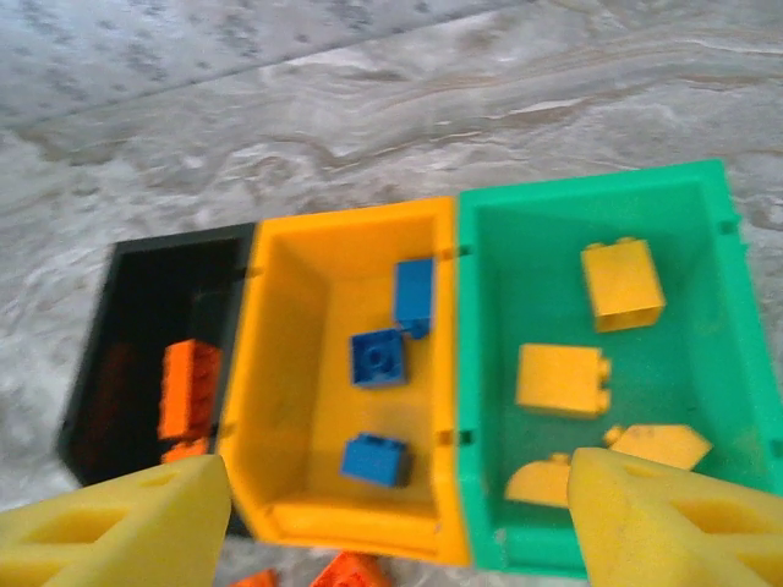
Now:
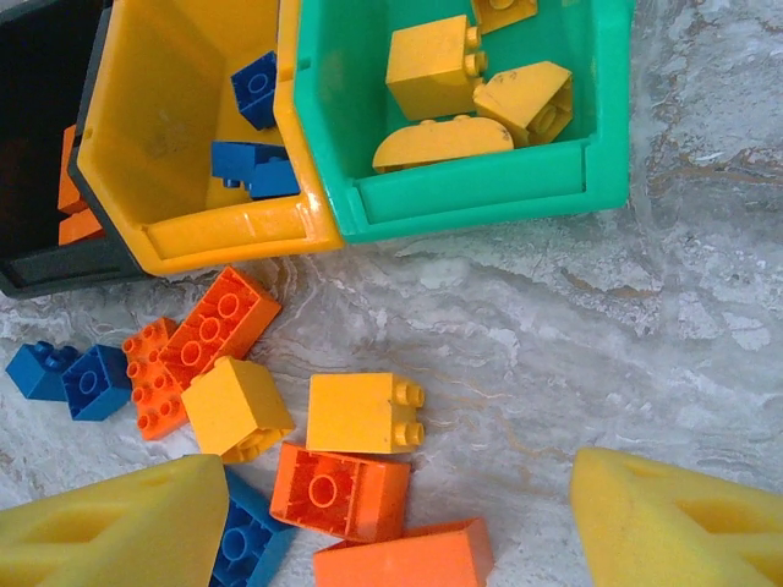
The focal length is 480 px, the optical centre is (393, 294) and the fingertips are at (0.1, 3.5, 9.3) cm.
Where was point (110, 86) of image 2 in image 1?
[249, 373]
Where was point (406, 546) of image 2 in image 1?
out of view
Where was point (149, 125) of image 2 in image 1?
[273, 394]
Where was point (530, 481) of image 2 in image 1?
out of view
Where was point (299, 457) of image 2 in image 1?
out of view
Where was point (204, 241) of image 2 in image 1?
[327, 529]
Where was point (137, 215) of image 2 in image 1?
[263, 496]
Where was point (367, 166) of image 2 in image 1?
[498, 497]
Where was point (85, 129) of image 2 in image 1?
[225, 421]
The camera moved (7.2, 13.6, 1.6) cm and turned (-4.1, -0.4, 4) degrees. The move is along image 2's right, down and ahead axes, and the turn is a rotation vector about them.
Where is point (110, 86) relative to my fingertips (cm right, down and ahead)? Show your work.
In image 1: (249, 373)
Lens distortion: small
With the camera's turn undone = (249, 373) rotated by (4.1, 0.4, -4) degrees = (259, 348)
Disparity in y = 348 - 86 = 262 px
Pixels from centre = 348 - 294 = 54 px
Depth = (focal length × move down - pixels from centre × move ahead) / disparity = (480 × 13.6 - 54 × 1.6) / 262 = (6528 - 86.4) / 262 = 6441.6 / 262 = 24.6 cm
Right of the camera ≈ -14.7 cm
Down from the camera ≈ -10.8 cm
From the fingertips = (right, down, depth) - fingertips = (-14.7, -10.8, 24.6) - (0.1, 3.5, 9.3) = (-14.8, -14.3, 15.3) cm
Between the fingers? no
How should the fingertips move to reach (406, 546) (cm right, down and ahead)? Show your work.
In image 1: out of view, so can't triangulate
Depth by eye ≈ 17.3 cm
Right of the camera = (x - centre x) × depth / focal length = (406 - 393) × 17.3 / 480 = 0.5 cm
Down from the camera = (y - centre y) × depth / focal length = (546 - 294) × 17.3 / 480 = 9.1 cm
From the fingertips = (right, down, depth) - fingertips = (0.5, 9.1, 17.3) - (0.1, 3.5, 9.3) = (0.4, 5.6, 8.0) cm
Between the fingers? no
